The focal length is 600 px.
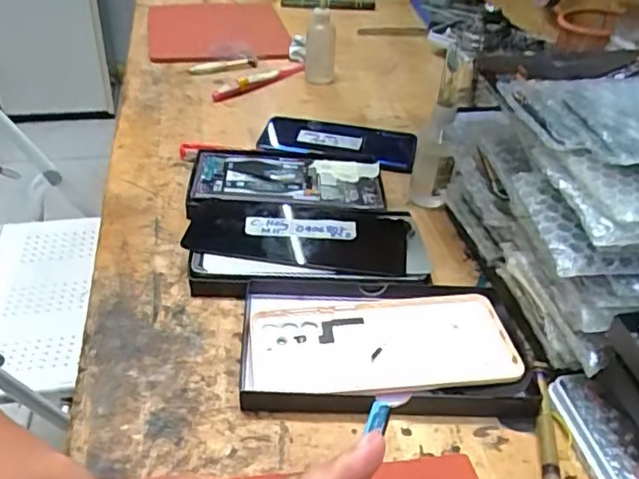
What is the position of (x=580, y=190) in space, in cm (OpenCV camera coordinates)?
(13.2, -2.4, 31.6)

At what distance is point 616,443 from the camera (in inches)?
12.78

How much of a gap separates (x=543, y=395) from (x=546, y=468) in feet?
0.151

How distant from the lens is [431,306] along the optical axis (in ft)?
1.351

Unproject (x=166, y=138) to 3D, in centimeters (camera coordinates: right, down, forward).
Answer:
(-15.3, -10.0, 59.5)

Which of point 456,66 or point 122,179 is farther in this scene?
point 456,66

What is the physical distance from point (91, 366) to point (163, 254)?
0.380 feet

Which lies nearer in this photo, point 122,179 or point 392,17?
point 122,179

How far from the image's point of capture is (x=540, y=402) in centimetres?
34.8

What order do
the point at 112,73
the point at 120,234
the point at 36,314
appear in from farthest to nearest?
the point at 112,73, the point at 36,314, the point at 120,234

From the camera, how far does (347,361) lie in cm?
37.8

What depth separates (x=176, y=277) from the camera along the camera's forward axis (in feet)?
1.424

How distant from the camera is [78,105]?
183.2cm

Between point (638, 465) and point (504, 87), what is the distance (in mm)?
226

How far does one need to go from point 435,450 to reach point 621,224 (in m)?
0.152

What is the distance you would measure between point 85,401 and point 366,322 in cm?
18.3

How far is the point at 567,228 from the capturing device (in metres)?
0.334

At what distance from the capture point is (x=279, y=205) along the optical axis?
485 millimetres

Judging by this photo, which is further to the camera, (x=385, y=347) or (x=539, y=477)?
(x=385, y=347)

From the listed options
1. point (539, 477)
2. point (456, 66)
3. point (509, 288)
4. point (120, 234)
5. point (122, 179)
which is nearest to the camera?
point (539, 477)

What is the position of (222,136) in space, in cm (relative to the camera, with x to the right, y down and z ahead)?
(-10.0, -10.5, 61.3)

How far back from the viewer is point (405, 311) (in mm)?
410

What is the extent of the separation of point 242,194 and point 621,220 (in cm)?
29.0
